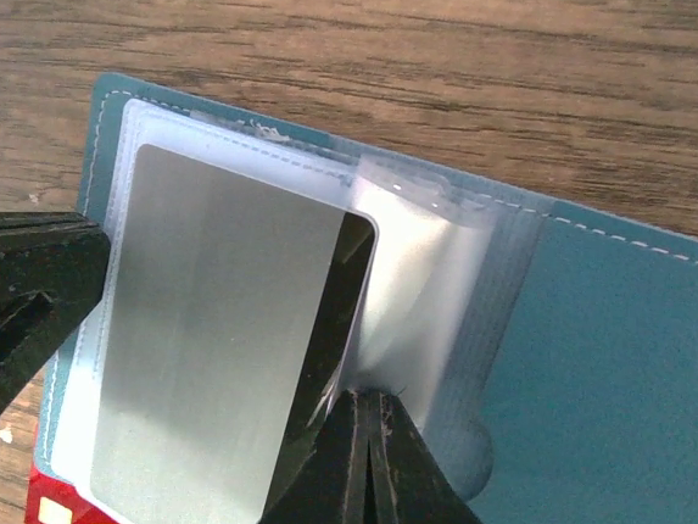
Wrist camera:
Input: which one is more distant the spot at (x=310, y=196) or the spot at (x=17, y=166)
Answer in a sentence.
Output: Of the spot at (x=310, y=196) and the spot at (x=17, y=166), the camera is farther from the spot at (x=17, y=166).
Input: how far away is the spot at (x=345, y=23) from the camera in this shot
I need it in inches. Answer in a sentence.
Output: The range from the camera to the spot at (x=345, y=23) is 3.6 inches.
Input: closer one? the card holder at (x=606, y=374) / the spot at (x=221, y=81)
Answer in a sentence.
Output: From the camera's viewpoint, the closer of the card holder at (x=606, y=374) and the spot at (x=221, y=81) is the card holder at (x=606, y=374).
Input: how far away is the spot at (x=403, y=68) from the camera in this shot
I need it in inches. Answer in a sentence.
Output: Along the camera's viewing axis, the spot at (x=403, y=68) is 3.5 inches out.
